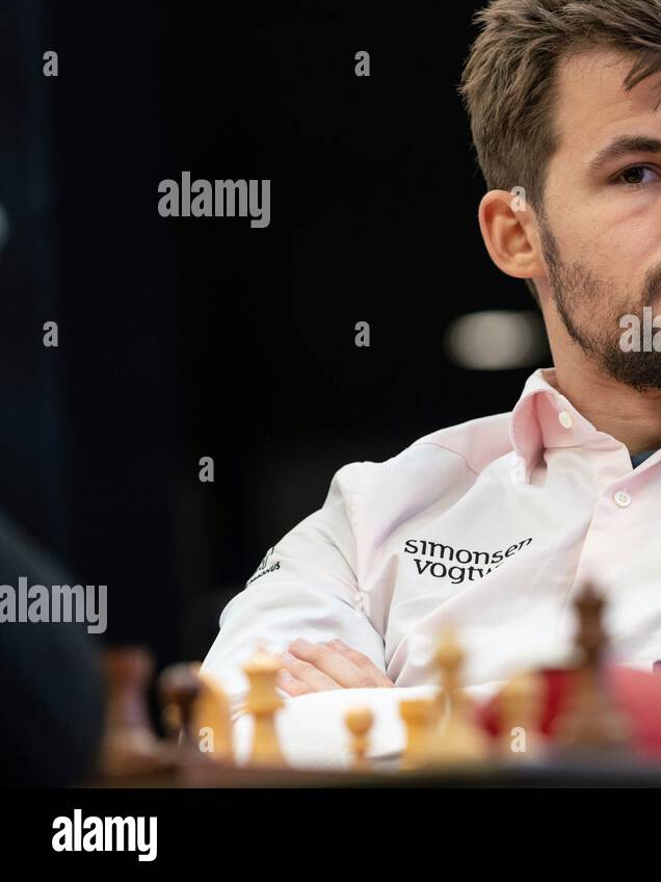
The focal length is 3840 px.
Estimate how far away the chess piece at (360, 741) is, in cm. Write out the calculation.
Edge pixels: (359, 708), (359, 768)
Real size ~ 3.3 cm
Size in pixels = 768 - 708 = 60 px
Distance = focal length * real size / size in pixels = 3840 * 3.3 / 60 = 211.2 cm
